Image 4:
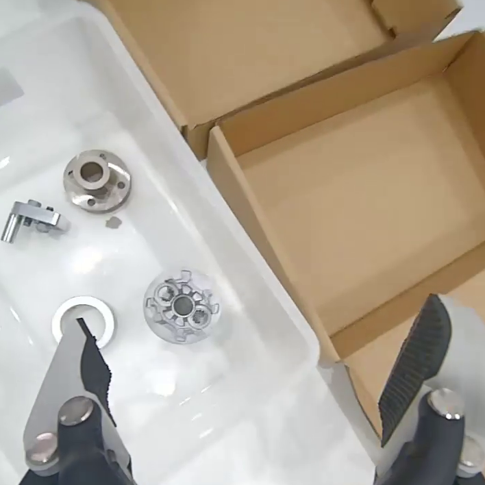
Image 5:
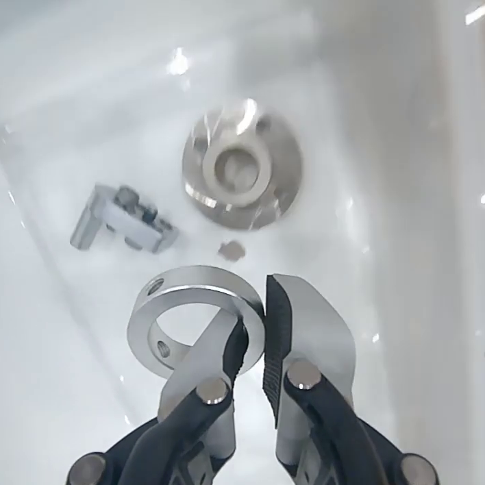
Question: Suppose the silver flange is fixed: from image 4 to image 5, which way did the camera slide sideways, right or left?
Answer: Left.

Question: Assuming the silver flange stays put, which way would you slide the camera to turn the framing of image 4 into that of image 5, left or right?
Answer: Left.

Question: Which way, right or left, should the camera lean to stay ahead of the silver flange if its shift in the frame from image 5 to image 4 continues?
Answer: Left.

